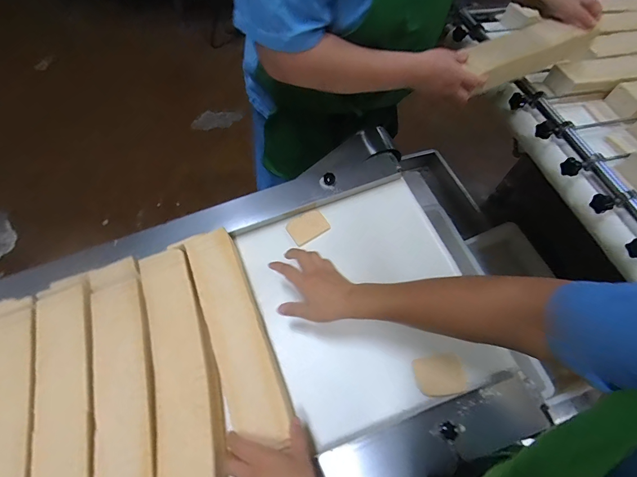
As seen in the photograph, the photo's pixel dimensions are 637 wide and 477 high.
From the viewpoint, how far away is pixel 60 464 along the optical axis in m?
0.47

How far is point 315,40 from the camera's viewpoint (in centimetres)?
52.2

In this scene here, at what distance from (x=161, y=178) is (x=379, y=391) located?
180.6 cm

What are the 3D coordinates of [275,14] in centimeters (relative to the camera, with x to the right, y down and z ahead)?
(-6.1, -31.7, 48.9)

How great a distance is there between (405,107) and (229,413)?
172.6 cm

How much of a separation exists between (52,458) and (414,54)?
2.654ft

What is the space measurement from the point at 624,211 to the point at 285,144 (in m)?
0.72

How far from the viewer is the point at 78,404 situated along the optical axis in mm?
501

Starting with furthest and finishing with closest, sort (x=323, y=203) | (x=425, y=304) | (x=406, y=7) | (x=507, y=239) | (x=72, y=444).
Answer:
1. (x=507, y=239)
2. (x=323, y=203)
3. (x=406, y=7)
4. (x=72, y=444)
5. (x=425, y=304)

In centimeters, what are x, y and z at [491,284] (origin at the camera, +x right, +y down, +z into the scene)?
(19.4, 5.2, 38.7)

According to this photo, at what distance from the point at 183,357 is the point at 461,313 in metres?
0.40

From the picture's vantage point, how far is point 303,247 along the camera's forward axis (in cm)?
66.5

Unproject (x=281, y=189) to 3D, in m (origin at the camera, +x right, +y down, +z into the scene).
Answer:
(-0.077, -0.101, 0.717)

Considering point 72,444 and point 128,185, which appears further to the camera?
point 128,185

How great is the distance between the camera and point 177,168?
6.425 ft

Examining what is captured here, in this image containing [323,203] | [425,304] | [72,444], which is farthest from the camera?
[323,203]

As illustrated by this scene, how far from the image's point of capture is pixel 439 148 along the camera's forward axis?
2018 millimetres

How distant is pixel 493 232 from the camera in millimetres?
1469

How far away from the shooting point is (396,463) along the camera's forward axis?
50.0cm

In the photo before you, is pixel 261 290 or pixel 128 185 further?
pixel 128 185

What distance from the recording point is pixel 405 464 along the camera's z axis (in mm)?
498

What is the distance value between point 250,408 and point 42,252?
1.75 m

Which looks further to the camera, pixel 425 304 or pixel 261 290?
pixel 261 290
